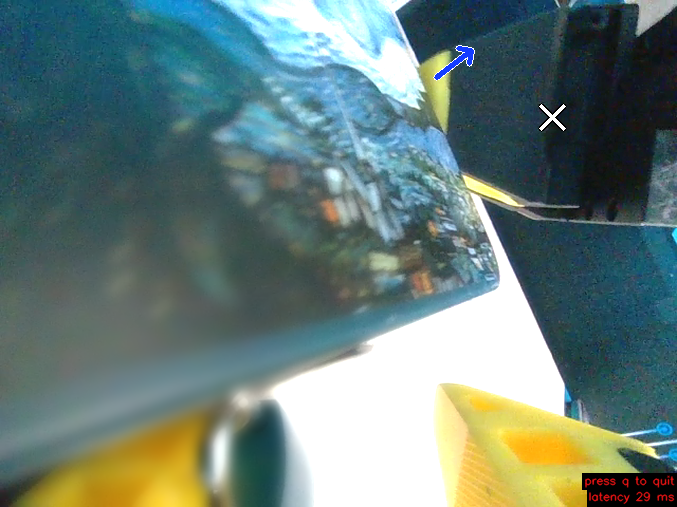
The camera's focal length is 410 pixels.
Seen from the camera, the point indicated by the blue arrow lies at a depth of 12.7 centimetres.
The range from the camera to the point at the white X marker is 12.6 centimetres.
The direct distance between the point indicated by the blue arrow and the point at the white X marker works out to 3.2 centimetres.
